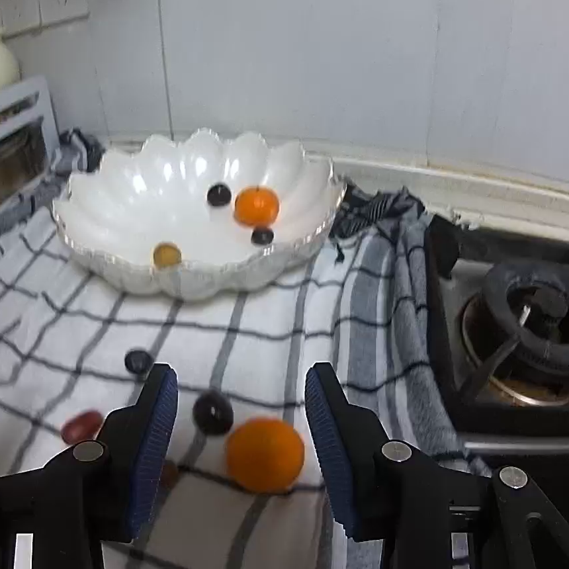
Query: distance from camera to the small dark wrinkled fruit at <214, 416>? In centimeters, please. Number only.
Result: 23.7
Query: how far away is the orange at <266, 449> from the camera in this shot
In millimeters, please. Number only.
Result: 203
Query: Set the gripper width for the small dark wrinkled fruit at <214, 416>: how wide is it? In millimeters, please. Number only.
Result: 25
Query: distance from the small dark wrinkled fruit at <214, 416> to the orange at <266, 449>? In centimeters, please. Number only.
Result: 4.6
